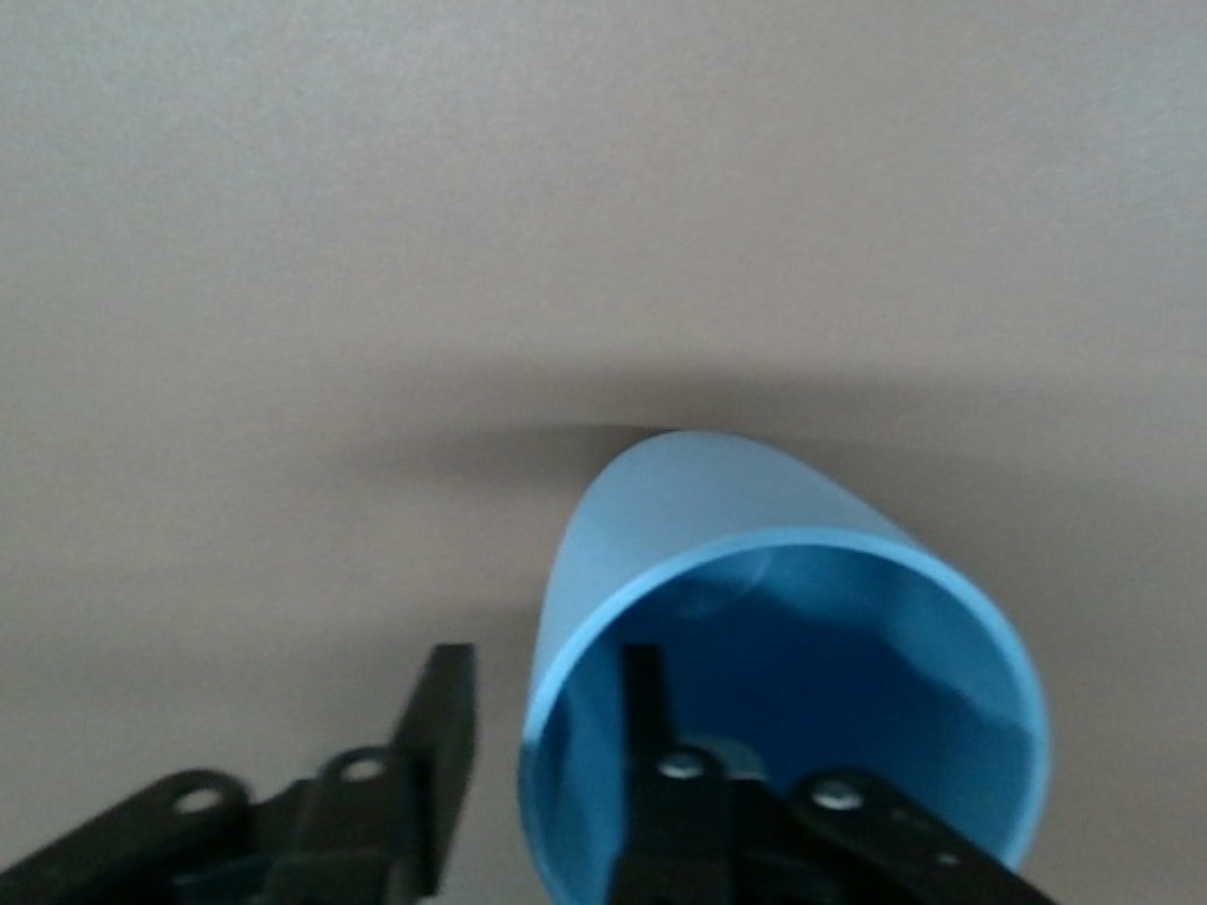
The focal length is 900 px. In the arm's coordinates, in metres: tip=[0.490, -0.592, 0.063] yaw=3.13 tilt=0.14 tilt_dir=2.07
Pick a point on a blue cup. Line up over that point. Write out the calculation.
Blue cup: at (822, 643)
Where the gripper would land: (545, 698)
Gap right in the image ≈ 0.062 m
Gap up in the image ≈ -0.009 m, after correcting for the viewing angle (in raw pixels, the point is above the landing spot)
Image right, in the arm's axes = (cos(yaw), sin(yaw)) = (cos(3.13), sin(3.13)) = (-1.000, 0.012)
Image up, in the arm's axes = (-sin(yaw), cos(yaw)) = (-0.012, -1.000)
Move = gap right × image right + gap up × image up = 0.062 × (-1.000, 0.012) + (-0.009) × (-0.012, -1.000) = (-0.062, 0.010) m
Target = tip + move = (0.490, -0.592) + (-0.062, 0.010) = (0.428, -0.582) m
Distance to move = √((-0.062)² + 0.010²) = 0.063 m
Lined up to begin with (within 0.02 m)? 0.063 ≥ 0.02, so no
